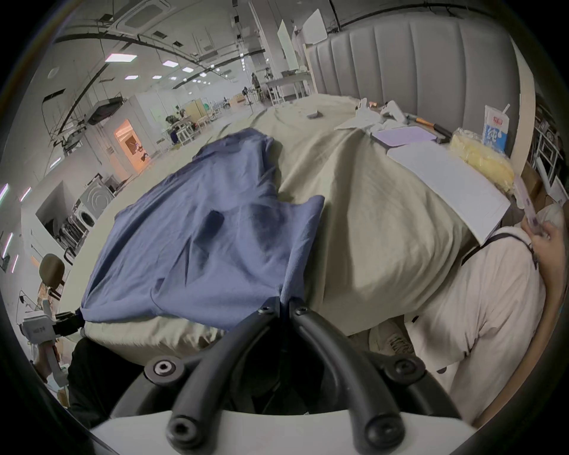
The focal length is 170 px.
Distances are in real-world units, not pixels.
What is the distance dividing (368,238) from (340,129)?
324 millimetres

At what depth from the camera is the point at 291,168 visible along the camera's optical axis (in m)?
0.279

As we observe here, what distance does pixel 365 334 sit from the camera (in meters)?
0.425

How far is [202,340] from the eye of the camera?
12.9cm

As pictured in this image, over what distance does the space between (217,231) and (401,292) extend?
22.9 centimetres

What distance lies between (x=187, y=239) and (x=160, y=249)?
0.073 metres

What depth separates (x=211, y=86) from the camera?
445.5 cm

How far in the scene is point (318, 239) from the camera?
161 millimetres

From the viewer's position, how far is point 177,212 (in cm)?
29.8

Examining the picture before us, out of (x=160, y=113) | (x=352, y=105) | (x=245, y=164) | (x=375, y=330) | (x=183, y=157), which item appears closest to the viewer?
(x=245, y=164)

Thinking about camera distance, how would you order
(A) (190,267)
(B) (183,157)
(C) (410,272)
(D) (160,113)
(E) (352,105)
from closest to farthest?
(C) (410,272), (A) (190,267), (E) (352,105), (B) (183,157), (D) (160,113)

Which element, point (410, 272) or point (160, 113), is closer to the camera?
point (410, 272)

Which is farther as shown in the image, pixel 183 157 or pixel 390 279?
pixel 183 157

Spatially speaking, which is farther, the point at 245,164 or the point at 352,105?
the point at 352,105

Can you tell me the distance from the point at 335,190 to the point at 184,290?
0.689 feet

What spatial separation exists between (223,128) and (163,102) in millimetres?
7026

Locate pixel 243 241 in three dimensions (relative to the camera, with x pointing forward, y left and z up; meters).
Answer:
(0.163, 0.040, -0.014)

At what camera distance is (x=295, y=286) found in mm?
111

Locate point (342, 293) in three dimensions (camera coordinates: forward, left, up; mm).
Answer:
(134, -50, -57)

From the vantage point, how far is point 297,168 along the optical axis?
26.7cm

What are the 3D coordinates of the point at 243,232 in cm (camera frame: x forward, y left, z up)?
(16.8, 4.2, -0.5)

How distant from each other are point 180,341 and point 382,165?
1.170 ft

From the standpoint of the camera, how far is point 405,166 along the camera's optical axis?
0.681 ft
